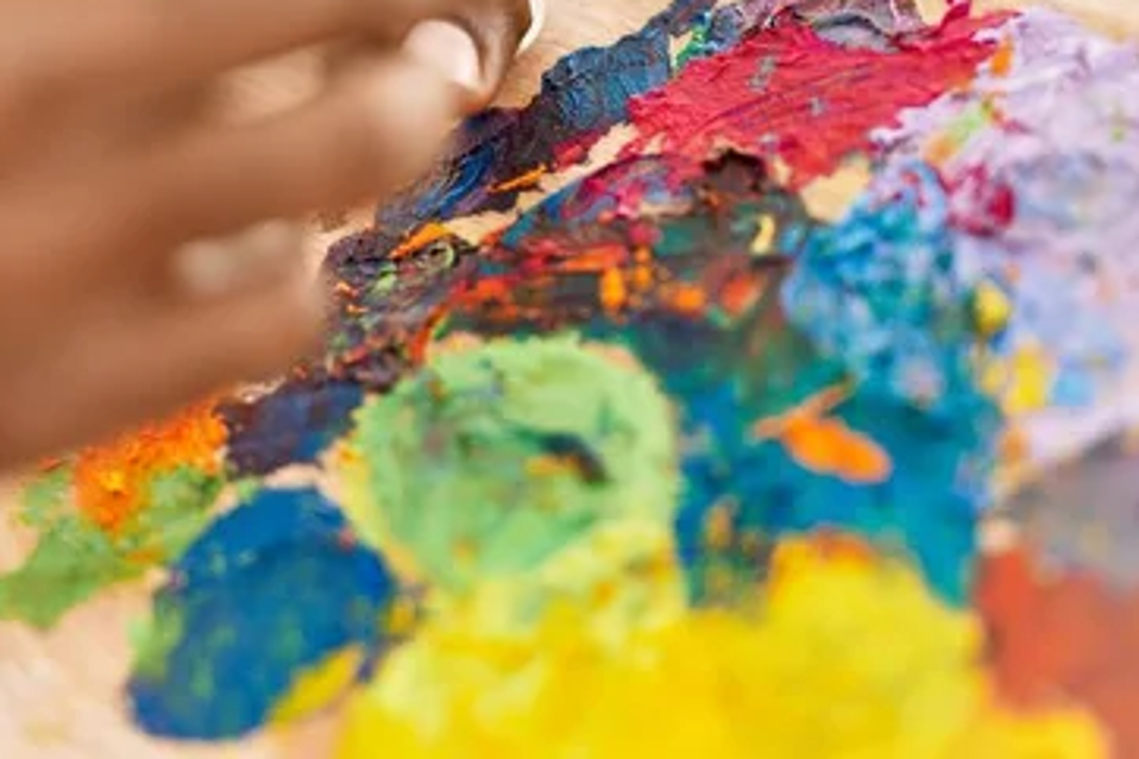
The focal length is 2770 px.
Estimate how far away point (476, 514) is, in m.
0.37
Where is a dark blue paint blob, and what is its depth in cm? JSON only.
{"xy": [552, 118], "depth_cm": 42.9}
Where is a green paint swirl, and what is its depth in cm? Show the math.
Position in the image: (517, 467)
Edge pixels: (347, 486), (674, 451)
Size in the image = √((674 − 347)² + (486 − 451)²) = 329 px
True size ≈ 4.5 cm
Distance from the camera = focal length × true size / size in the image = 2770 × 4.5 / 329 = 37.9 cm
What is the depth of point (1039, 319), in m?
0.37
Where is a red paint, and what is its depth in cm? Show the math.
Position in the image: (807, 96)
Edge pixels: (637, 130), (992, 48)
Size in the image = √((992 − 637)² + (130 − 48)²) = 364 px
True size ≈ 5.4 cm
Distance from the camera = focal length × true size / size in the image = 2770 × 5.4 / 364 = 41.1 cm
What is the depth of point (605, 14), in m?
0.45
